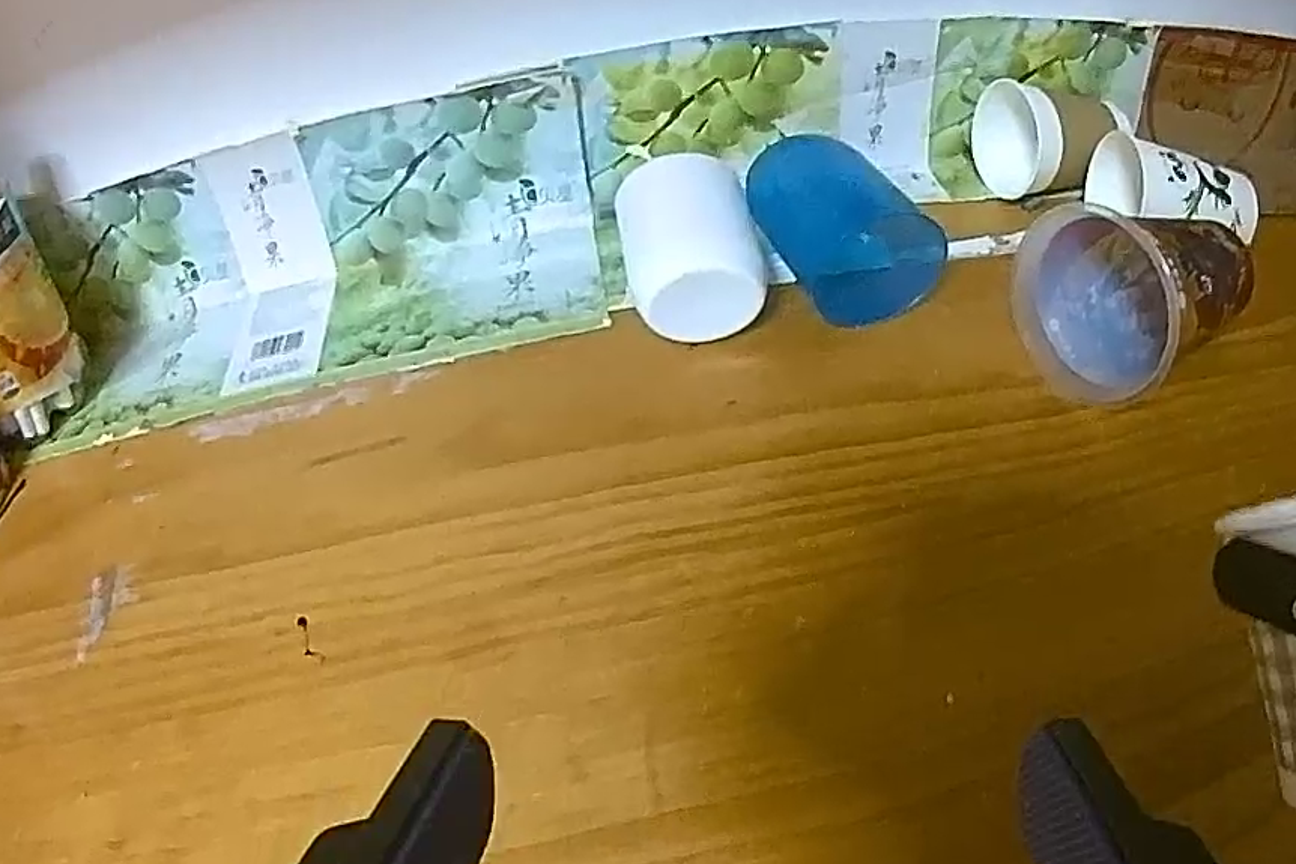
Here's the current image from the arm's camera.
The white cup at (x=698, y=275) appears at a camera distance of sixteen inches.
